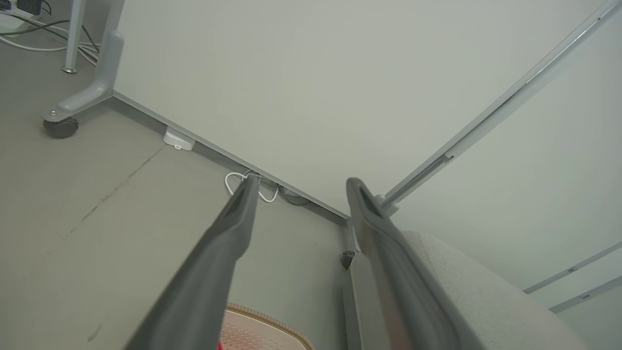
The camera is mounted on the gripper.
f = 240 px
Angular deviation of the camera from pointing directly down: 61 degrees
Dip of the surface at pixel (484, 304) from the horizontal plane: 8 degrees
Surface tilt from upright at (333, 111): 1 degree
